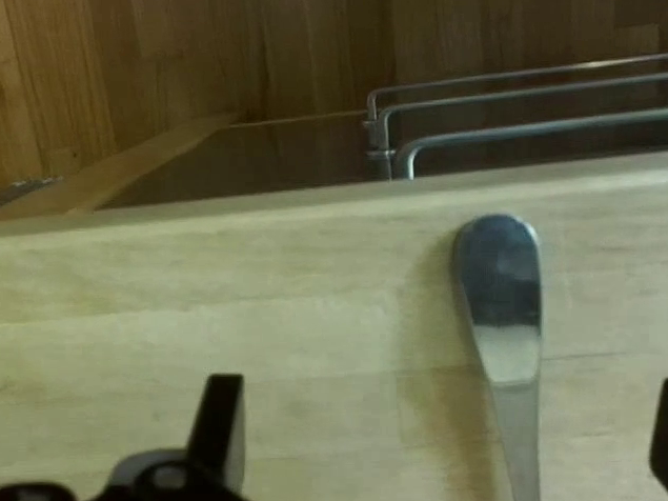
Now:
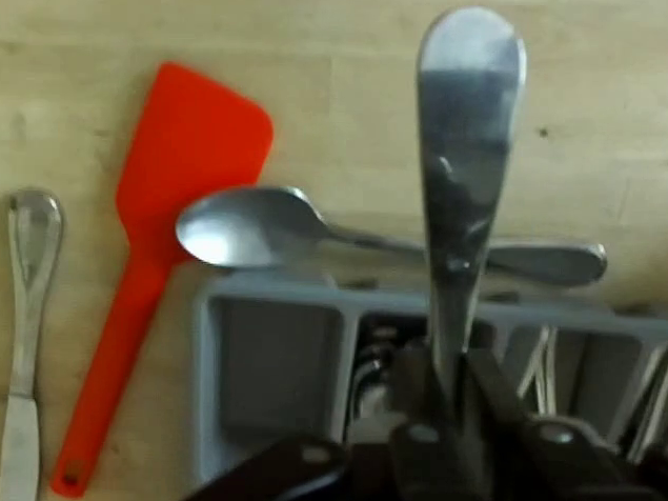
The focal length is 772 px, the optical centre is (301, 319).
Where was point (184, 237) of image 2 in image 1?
out of view
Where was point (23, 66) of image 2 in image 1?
out of view
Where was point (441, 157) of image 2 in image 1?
moved
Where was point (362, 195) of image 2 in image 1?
out of view
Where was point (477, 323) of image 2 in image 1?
out of view
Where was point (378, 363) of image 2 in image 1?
out of view
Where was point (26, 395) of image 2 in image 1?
out of view
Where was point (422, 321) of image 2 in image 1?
out of view
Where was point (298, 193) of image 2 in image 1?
out of view
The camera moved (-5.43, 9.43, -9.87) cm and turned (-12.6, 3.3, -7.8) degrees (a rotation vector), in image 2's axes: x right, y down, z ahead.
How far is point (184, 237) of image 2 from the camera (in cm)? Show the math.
Same point in image 1: out of view, so can't triangulate
Depth by eye ≈ 33.5 cm
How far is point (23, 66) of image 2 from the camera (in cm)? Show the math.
Same point in image 1: out of view, so can't triangulate
Depth by eye ≈ 32.3 cm
